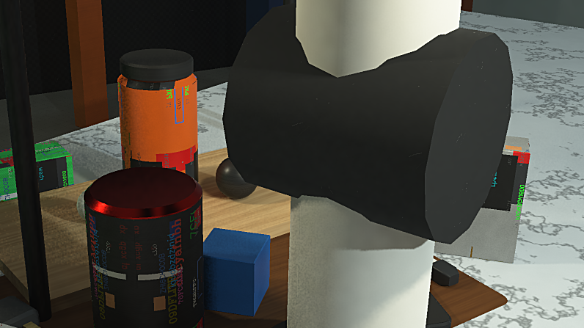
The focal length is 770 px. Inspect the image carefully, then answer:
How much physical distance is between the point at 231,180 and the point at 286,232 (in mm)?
68

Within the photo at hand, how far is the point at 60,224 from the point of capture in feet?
2.148

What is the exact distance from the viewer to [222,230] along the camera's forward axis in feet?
1.906

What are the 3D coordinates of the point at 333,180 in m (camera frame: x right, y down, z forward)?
(0.019, 0.007, 0.354)

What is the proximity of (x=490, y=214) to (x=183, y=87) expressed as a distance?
0.921 ft

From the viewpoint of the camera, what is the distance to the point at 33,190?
19.89 inches

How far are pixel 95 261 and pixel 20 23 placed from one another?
152 millimetres

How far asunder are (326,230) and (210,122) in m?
0.586

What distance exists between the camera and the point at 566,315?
569 millimetres

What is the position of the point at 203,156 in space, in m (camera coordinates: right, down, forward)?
(-0.092, -0.008, 0.809)

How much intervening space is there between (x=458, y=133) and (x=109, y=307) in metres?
0.259

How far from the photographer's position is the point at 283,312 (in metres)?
0.561

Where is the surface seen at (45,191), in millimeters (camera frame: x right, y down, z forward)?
(-234, 26, 735)

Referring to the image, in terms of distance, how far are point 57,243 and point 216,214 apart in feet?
0.449

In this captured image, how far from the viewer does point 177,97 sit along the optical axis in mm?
672

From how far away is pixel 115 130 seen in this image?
90.7 centimetres

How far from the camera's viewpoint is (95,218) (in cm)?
46.9

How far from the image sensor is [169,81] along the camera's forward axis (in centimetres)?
66.7
